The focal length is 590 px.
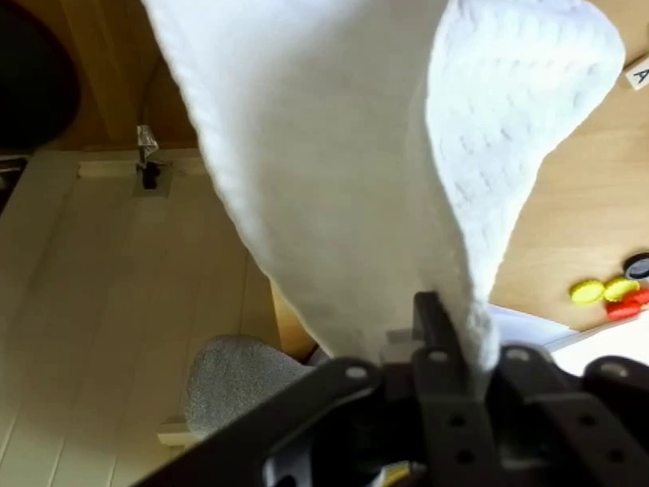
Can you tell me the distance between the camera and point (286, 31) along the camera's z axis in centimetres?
21.4

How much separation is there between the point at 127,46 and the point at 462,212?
1248 mm

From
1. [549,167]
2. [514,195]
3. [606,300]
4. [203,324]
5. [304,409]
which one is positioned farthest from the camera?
[203,324]

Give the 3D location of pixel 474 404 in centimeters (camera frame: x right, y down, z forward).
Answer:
(2.6, 2.8, 10.1)

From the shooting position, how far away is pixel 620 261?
54.7 centimetres

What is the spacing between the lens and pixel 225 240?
1.237 m

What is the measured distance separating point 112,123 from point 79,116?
0.071 m

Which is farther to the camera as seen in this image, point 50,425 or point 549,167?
point 50,425

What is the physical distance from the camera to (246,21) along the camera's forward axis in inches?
8.30

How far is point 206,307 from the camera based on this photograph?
1.088 meters

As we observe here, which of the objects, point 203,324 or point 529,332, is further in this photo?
point 203,324

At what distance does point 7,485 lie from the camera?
79.9 cm

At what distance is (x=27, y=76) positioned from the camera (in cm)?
120.8

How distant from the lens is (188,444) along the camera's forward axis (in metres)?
0.872

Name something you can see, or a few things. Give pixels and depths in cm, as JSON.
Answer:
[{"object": "towel", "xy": [338, 167], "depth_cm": 20.5}]

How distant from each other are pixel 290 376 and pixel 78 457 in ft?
1.242

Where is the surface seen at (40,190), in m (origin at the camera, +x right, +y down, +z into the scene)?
(-0.615, -0.115, 1.299)

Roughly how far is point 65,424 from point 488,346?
891 mm
